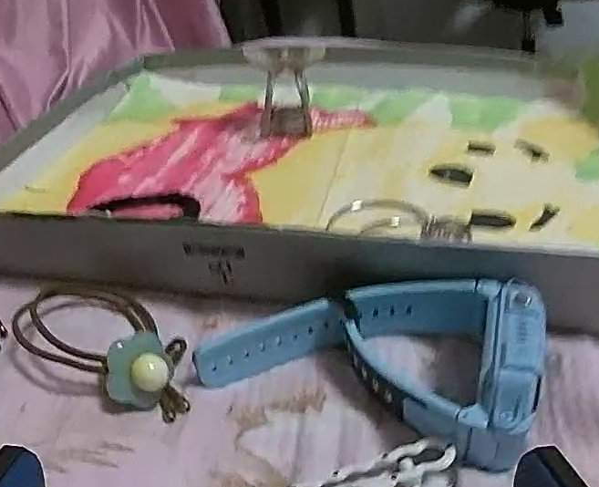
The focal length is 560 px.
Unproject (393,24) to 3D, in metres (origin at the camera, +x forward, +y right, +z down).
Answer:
(2.021, 0.363, -0.846)

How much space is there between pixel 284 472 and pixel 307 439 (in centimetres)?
1.4

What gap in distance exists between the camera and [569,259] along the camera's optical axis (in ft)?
0.55

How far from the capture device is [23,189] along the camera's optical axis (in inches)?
12.21

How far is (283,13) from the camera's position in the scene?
210.5cm

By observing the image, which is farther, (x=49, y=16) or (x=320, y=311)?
(x=49, y=16)

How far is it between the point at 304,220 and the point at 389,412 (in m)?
0.11

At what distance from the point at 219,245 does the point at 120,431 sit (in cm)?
7.3

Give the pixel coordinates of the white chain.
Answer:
(355,481)

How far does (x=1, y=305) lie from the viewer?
0.714 feet

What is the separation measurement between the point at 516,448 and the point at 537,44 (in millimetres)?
2095

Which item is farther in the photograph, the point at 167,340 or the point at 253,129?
the point at 253,129

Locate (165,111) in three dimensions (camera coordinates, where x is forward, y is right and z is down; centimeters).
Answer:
(39.5, -9.7, -9.8)

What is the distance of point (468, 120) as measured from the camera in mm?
343

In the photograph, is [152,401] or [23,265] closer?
[152,401]

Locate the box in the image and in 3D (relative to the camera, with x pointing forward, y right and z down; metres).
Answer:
(316, 261), at (0.191, 0.006, 0.006)

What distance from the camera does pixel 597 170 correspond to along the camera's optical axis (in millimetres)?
273

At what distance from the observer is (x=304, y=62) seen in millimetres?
323

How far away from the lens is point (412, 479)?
138 mm
